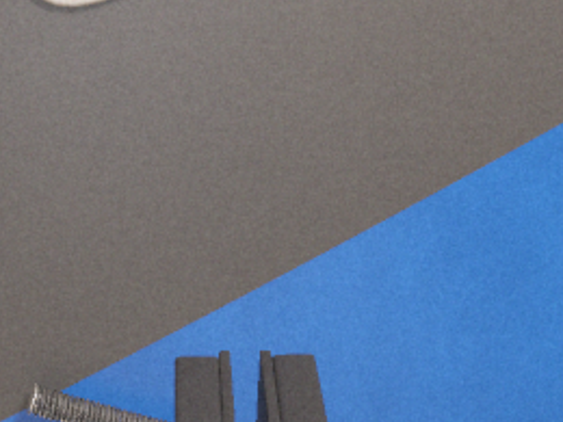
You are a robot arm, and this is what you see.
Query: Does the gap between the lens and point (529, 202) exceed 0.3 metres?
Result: Yes.
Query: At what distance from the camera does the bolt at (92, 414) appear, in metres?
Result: 0.391 metres, roughly.
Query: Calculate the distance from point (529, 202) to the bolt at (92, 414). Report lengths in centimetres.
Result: Around 25.6 centimetres, point to point.
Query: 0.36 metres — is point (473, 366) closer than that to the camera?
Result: No.
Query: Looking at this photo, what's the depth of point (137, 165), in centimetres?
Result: About 38.9 centimetres from the camera.
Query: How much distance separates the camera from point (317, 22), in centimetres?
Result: Roughly 39.8 centimetres from the viewpoint.
